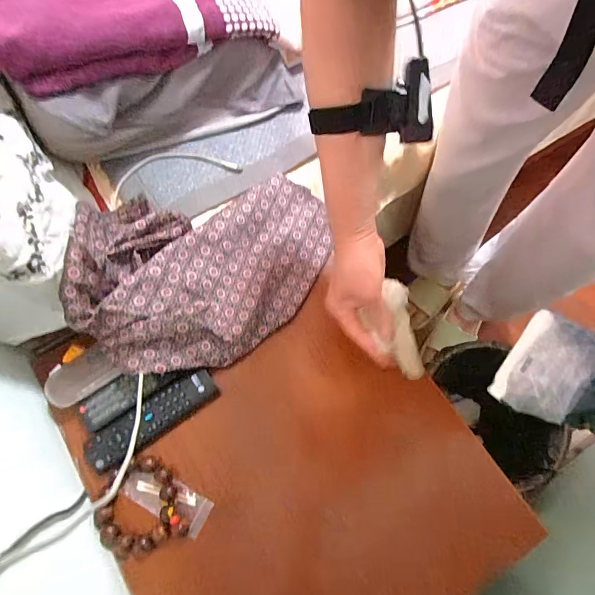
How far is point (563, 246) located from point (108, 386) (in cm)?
66.3

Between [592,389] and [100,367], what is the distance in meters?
0.48

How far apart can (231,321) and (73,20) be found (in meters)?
0.37

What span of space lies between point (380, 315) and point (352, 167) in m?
0.15

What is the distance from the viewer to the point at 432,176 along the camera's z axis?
564 millimetres

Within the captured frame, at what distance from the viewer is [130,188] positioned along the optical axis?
54.4 centimetres

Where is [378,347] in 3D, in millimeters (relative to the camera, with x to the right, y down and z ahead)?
(88, 56, 408)

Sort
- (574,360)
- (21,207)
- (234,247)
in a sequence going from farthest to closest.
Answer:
(234,247), (21,207), (574,360)

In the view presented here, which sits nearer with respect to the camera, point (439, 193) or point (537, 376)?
point (537, 376)

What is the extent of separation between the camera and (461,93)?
0.49m

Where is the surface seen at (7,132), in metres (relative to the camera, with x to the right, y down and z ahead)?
(-0.307, -0.173, 0.432)

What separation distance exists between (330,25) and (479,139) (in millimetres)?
293

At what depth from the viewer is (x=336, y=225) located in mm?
393

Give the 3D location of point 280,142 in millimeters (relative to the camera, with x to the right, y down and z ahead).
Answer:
(-24, -225, 582)

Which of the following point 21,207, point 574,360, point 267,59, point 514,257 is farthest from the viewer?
point 514,257

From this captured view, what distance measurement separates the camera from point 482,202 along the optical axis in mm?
639

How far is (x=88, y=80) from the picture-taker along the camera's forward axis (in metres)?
0.47

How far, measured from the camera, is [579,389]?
27.3 centimetres

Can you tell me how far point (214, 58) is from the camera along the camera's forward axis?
0.54 m

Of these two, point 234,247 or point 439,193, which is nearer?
point 234,247

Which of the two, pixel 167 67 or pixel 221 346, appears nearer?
pixel 221 346

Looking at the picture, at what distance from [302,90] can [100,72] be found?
0.27 m

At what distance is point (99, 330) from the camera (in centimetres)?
42.8
